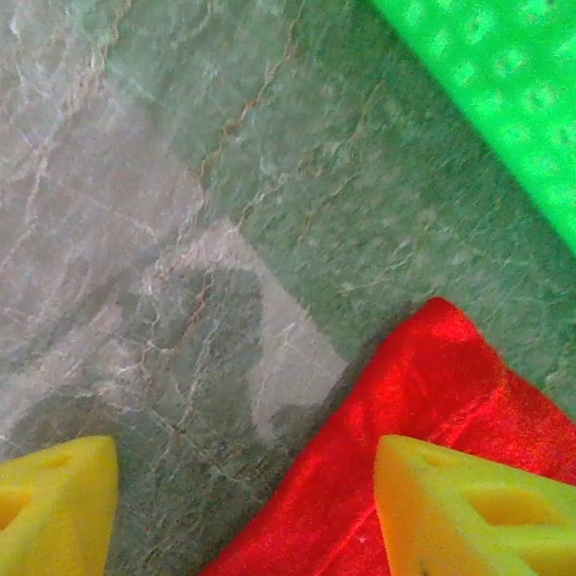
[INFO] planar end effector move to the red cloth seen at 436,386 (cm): right 4; up 1
